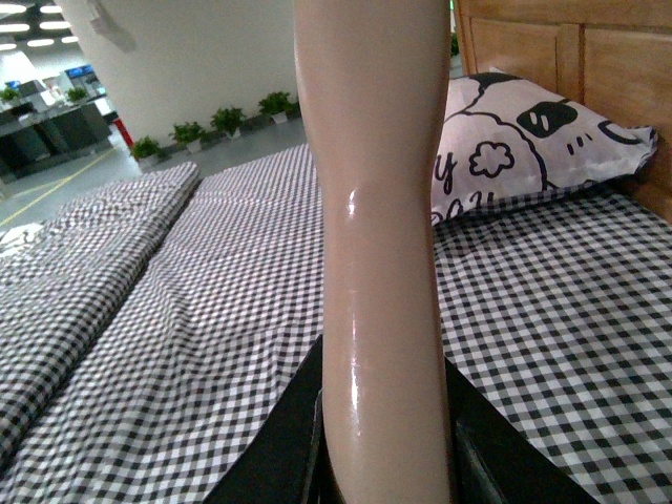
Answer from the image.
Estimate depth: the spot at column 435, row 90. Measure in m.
0.097m

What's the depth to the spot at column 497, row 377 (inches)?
18.8in

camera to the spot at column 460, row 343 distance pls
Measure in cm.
53.4cm

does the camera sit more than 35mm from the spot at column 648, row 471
Yes

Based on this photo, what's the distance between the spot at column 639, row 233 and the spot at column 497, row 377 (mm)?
330mm

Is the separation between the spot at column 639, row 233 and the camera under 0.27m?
No

